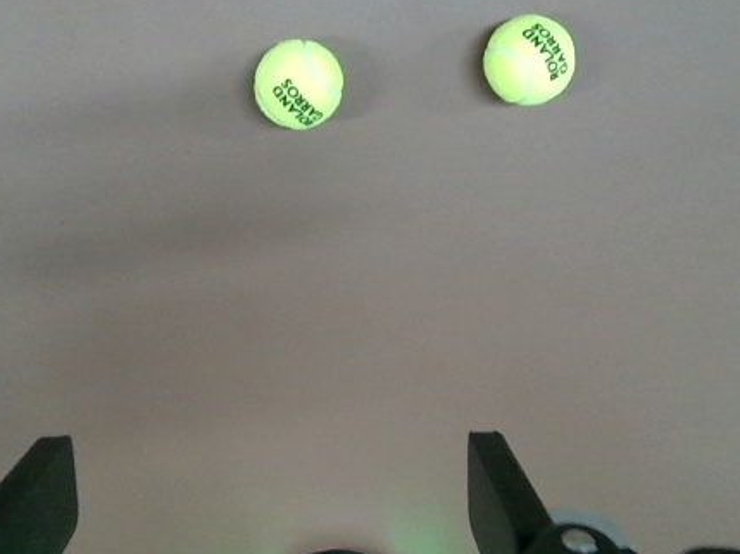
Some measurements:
Aiming the tool tip at the tennis ball @ column 299, row 78 without moving forward requires 0.2 cm to the right and 11.2 cm up.
Measured along the approach axis, the fingertips are short of the tennis ball @ column 299, row 78 by 34.0 cm.
